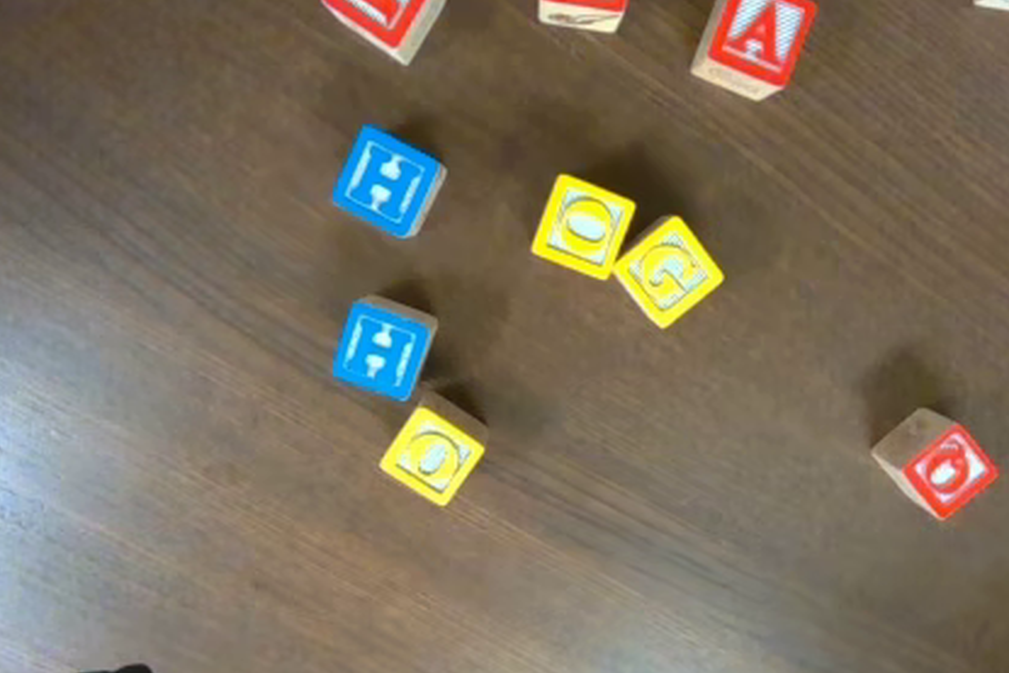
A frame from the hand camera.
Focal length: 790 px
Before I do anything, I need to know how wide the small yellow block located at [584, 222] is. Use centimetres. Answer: 3.0
